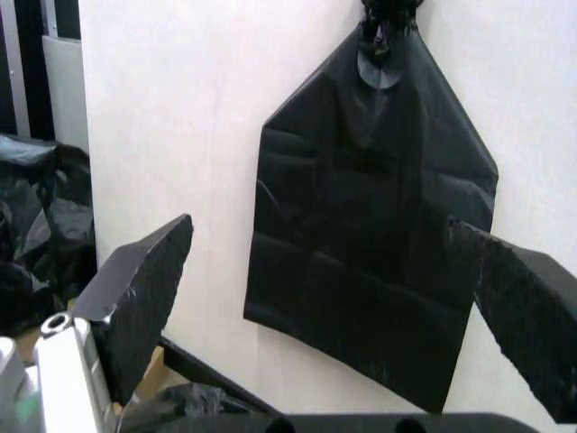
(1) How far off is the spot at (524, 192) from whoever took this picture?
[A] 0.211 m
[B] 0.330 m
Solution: B
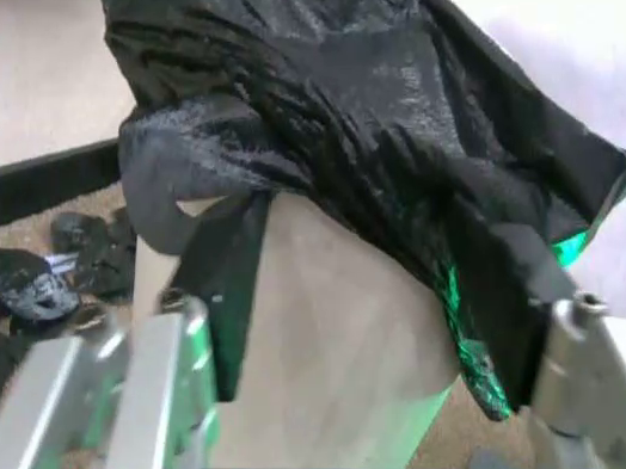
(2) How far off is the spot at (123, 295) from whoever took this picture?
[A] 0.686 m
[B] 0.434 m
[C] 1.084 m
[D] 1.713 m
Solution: B
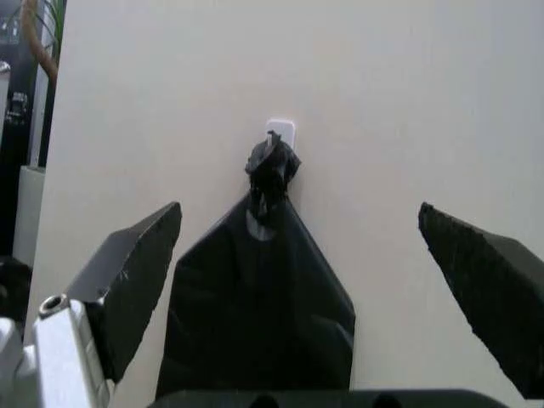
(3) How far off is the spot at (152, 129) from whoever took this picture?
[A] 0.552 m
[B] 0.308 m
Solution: A
